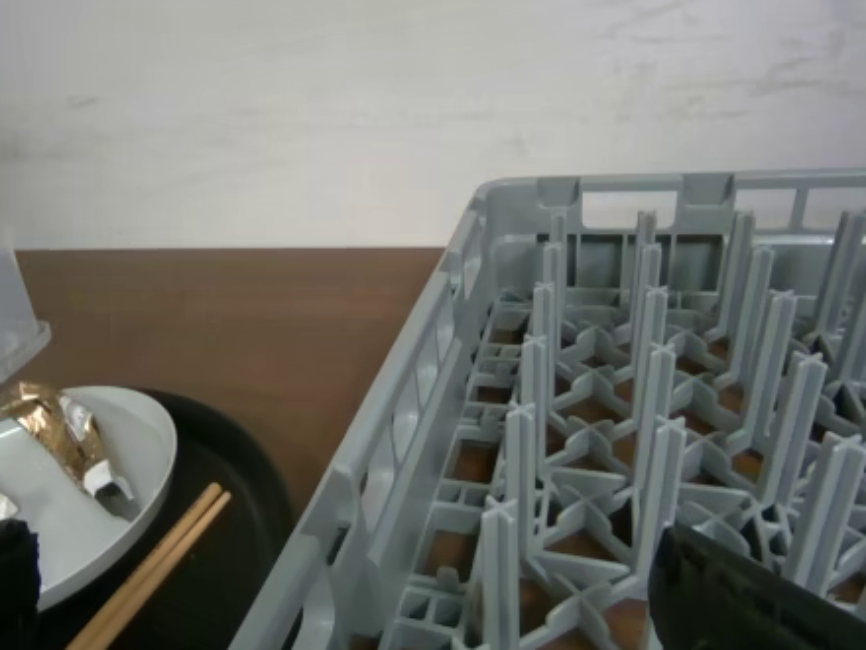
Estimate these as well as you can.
Prompt: Determine whether the plate at (85, 538) is positioned to the right of the gripper in the frame. Yes or no?
Response: no

Prompt: Tell me the along-axis distance from the gripper's tips to the plate at (85, 538). [mm] No need to be exact. Write numbers in words.
Response: one hundred eighty-nine millimetres

